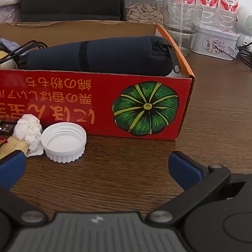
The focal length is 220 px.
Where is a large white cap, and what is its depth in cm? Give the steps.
Position in the image: (65, 142)
Opposite edges: (41, 142), (86, 142)
Apparent size = 86 - 41 = 45 px
True size ≈ 4.0 cm
Depth = focal length × true size / apparent size = 220 × 4.0 / 45 = 19.6 cm
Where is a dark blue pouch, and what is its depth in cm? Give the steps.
Position in the image: (97, 56)
Opposite edges: (96, 72), (97, 39)
Apparent size = √((97 - 96)² + (72 - 39)²) = 33 px
True size ≈ 2.7 cm
Depth = focal length × true size / apparent size = 220 × 2.7 / 33 = 18.0 cm
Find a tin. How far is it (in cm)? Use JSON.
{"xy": [217, 42], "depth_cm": 43.2}
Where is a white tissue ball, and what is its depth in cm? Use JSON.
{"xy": [30, 129], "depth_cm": 19.4}
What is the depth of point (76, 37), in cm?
39.6
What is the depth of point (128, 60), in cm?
16.5
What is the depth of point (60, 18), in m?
0.51
